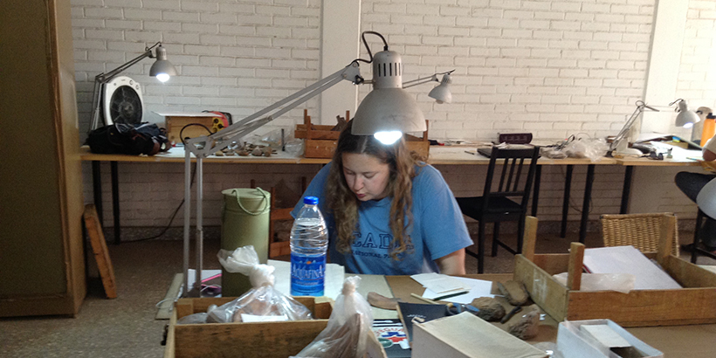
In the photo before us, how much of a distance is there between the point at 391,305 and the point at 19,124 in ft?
7.33

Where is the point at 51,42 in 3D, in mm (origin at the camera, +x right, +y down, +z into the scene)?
(-1531, -682, 2467)

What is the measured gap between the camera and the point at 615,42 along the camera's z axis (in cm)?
457

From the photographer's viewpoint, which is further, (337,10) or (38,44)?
(337,10)

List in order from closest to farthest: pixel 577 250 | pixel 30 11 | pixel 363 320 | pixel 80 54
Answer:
pixel 363 320 → pixel 577 250 → pixel 30 11 → pixel 80 54

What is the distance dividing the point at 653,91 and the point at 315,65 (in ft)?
10.5

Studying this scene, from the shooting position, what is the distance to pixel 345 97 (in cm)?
421

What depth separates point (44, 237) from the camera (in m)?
2.63

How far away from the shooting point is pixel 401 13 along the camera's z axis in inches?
166

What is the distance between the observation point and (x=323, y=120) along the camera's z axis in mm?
4262

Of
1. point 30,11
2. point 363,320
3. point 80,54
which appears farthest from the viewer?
point 80,54

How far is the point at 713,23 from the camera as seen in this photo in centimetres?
462

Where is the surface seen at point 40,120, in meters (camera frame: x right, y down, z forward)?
(-1.62, -0.30, 2.52)

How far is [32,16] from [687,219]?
223 inches

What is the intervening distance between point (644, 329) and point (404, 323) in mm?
615

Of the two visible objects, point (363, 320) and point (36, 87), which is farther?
point (36, 87)

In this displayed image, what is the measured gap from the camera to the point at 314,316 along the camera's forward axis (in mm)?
1103

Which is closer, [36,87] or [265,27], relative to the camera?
[36,87]

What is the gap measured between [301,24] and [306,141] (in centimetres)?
118

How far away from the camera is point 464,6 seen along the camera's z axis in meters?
4.29

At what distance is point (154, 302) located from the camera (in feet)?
9.79

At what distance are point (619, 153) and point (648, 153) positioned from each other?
22 centimetres

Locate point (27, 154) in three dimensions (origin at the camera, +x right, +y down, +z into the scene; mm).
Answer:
(-1693, -123, 2533)
